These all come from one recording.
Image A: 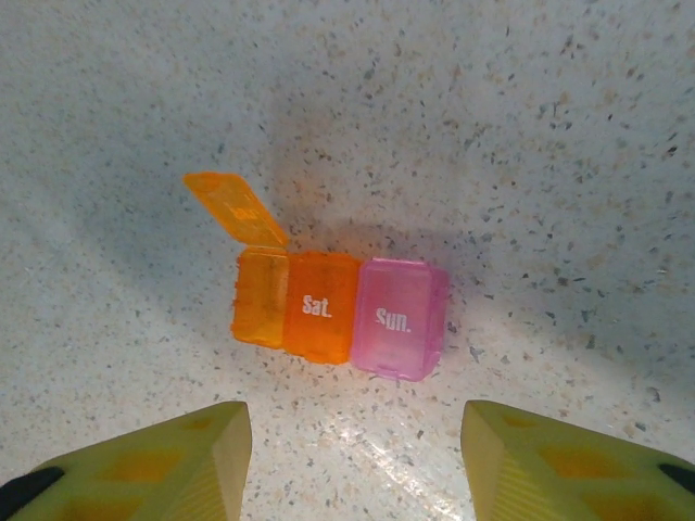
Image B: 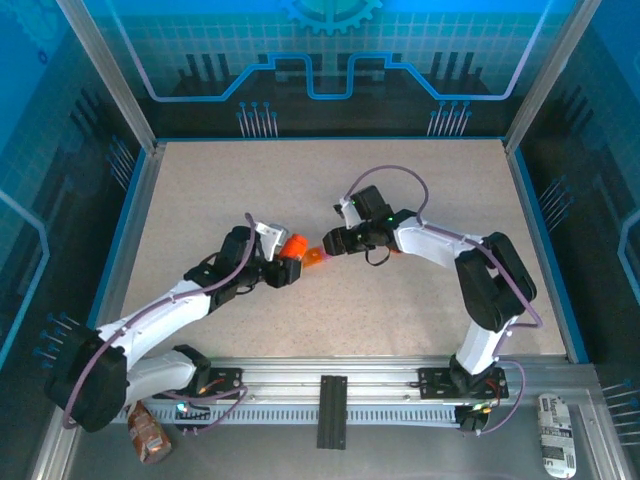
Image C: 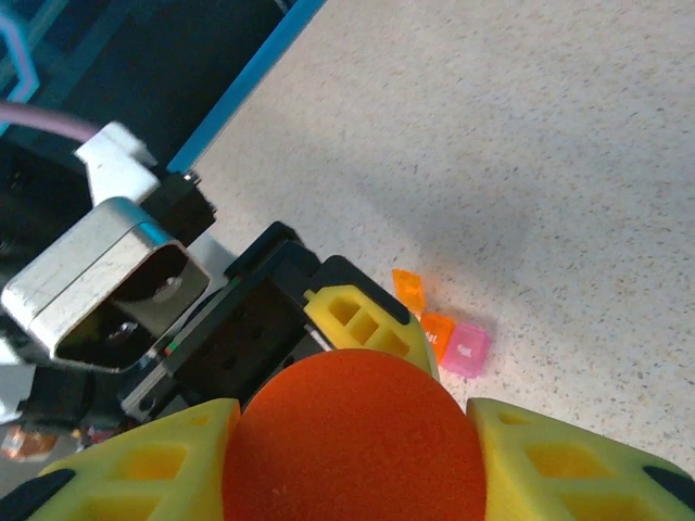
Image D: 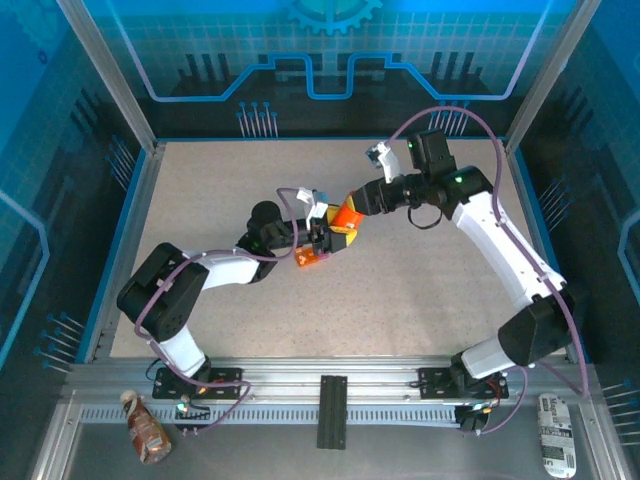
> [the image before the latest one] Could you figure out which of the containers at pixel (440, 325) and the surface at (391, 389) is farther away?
The containers at pixel (440, 325), I'd say.
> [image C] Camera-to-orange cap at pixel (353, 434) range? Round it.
I'd estimate 8 cm.
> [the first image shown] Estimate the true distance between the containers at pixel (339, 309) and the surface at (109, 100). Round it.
The distance is about 22 cm.
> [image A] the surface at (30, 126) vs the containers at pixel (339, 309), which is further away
The farther one is the surface at (30, 126).
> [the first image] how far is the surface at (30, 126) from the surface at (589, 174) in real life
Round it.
approx 36 cm
